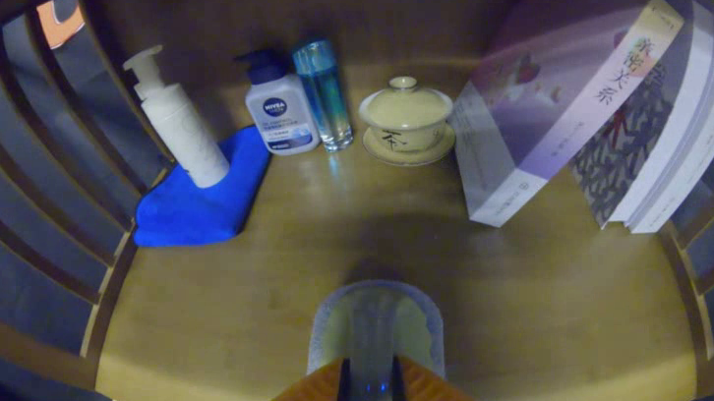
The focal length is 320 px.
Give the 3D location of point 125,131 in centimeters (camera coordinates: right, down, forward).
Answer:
(-26.5, -10.1, 28.1)

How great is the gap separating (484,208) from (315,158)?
0.597 feet

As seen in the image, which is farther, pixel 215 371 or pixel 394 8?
pixel 394 8

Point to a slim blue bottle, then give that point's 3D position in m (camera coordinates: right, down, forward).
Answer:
(325, 93), at (-0.029, -0.112, 0.272)

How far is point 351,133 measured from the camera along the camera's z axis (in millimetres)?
326

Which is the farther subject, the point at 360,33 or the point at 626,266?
the point at 360,33

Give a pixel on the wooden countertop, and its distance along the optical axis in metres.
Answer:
[539,319], 0.170 metres

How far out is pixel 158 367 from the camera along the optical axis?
0.598ft

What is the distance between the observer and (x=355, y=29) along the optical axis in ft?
0.812

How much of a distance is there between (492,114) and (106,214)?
0.375 metres

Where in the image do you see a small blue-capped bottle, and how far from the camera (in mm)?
(278, 105), 278 mm

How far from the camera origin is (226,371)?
7.03 inches

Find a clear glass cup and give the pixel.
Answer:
(377, 324)

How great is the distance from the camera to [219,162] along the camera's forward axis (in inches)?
11.85

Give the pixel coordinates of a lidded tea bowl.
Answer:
(407, 118)

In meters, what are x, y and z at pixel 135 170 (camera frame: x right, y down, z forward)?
(-0.253, -0.048, 0.295)

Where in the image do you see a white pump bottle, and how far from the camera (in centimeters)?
(177, 118), 24.6 centimeters

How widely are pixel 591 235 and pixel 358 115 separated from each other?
0.257m

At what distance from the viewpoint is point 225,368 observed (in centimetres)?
18.0

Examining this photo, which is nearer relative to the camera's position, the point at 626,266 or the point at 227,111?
the point at 626,266

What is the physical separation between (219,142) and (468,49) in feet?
0.954

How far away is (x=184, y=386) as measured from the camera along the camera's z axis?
0.557 ft

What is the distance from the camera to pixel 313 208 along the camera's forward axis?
10.84 inches
